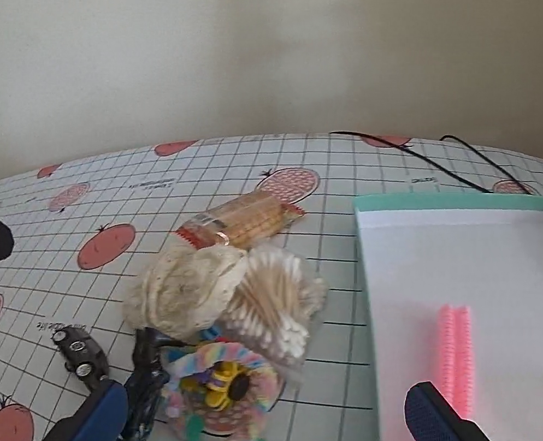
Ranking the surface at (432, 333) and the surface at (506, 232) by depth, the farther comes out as the surface at (506, 232).
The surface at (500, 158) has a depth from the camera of 349 millimetres.
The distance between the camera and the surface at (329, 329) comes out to 210 millimetres.
